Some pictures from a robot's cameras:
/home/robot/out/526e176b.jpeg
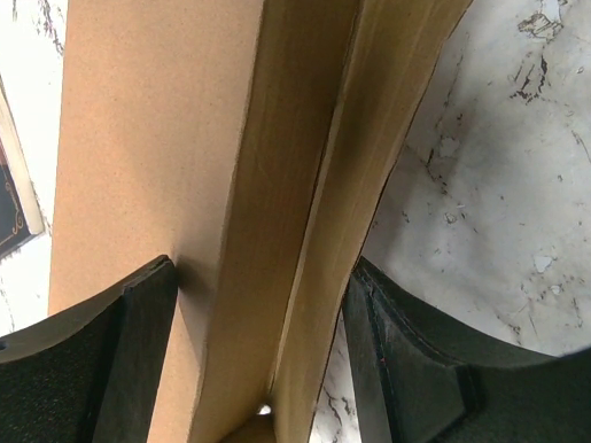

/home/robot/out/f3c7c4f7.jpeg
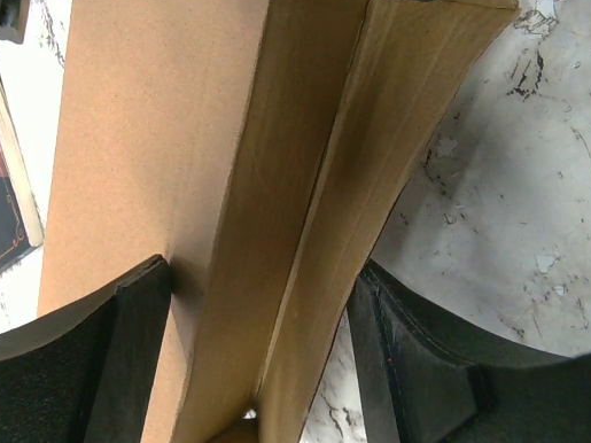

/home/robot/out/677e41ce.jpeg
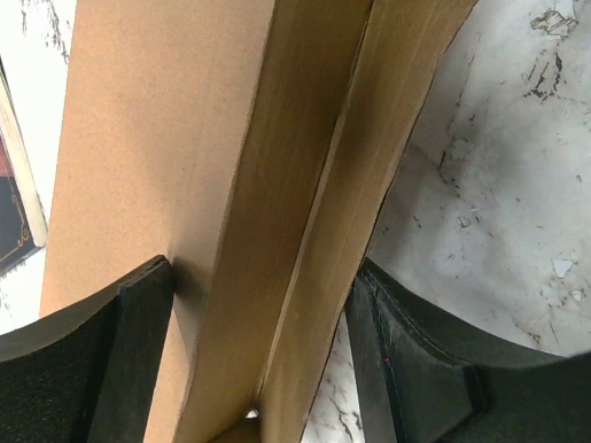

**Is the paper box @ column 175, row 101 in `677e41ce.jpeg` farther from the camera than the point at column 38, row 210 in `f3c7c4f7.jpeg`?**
No.

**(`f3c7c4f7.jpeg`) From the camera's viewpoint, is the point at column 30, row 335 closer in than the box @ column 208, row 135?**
Yes.

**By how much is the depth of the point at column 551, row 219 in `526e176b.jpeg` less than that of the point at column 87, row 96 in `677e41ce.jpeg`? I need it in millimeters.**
27

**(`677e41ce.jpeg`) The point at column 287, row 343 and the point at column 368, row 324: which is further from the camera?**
point at column 287, row 343

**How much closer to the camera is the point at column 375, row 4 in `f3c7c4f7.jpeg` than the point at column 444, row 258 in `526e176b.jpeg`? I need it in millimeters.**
23

